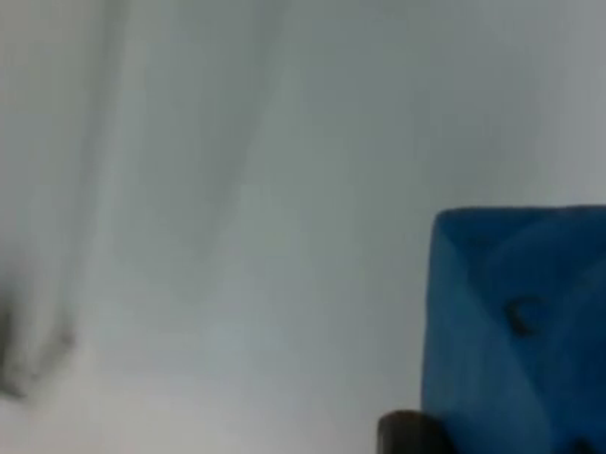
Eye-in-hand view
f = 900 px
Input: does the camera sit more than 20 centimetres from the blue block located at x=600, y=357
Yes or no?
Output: No.
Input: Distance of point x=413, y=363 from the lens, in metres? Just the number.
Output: 0.329
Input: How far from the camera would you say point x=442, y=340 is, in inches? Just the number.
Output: 4.6
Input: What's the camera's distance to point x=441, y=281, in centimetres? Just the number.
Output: 11.8
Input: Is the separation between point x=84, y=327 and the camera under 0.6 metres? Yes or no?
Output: Yes.
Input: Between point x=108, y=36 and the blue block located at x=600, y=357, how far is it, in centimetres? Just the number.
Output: 27.0
